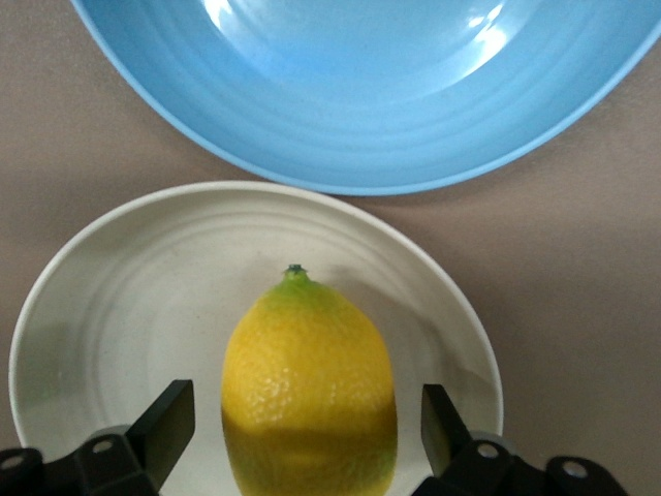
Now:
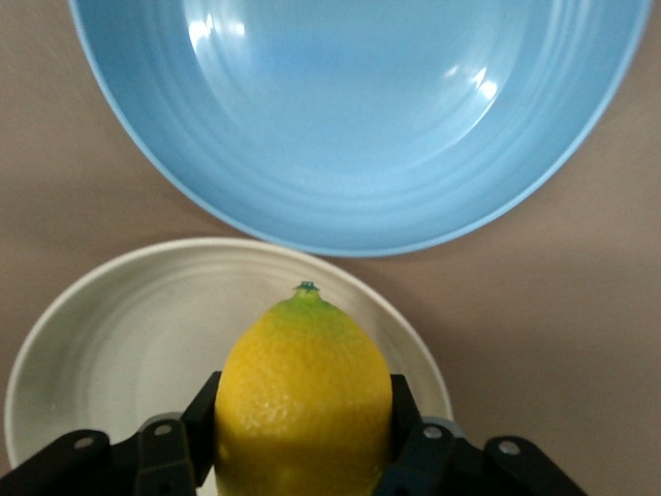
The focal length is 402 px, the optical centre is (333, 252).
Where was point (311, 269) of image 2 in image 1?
[330, 213]
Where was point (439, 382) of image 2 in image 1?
[479, 336]
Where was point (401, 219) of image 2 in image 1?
[428, 153]
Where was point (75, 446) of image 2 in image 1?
on the gripper
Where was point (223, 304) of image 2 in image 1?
[235, 263]
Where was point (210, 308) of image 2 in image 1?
[221, 268]
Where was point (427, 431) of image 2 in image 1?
on the gripper
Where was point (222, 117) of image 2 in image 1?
[221, 47]
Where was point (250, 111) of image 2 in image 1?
[252, 38]
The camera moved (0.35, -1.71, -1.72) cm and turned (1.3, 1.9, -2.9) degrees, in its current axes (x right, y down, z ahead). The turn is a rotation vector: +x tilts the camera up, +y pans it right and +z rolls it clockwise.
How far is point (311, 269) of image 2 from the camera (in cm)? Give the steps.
Same point in image 1: (330, 213)
Lens distortion: small
Without the rotation = (330, 213) rotated by (-1.3, -1.9, 2.9) degrees = (318, 222)
Parallax in y = 222 - 269 = -47 px
Pixels from centre = 222 - 252 = -30 px
Depth = (focal length × move down - pixels from centre × move ahead) / parallax = (402 × (-1.71) - (-30) × (-1.72)) / (-47) = (-687.42 - 51.6) / (-47) = -739.02 / (-47) = 15.7 cm
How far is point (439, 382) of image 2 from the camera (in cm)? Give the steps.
Same point in image 1: (479, 336)
Lens distortion: small
Without the rotation = (479, 336) rotated by (-1.3, -1.9, 2.9) degrees = (460, 351)
Parallax in y = 351 - 382 = -31 px
Pixels from centre = 351 - 252 = 99 px
Depth = (focal length × move down - pixels from centre × move ahead) / parallax = (402 × (-1.71) - 99 × (-1.72)) / (-31) = (-687.42 - (-170.28)) / (-31) = -517.14 / (-31) = 16.7 cm
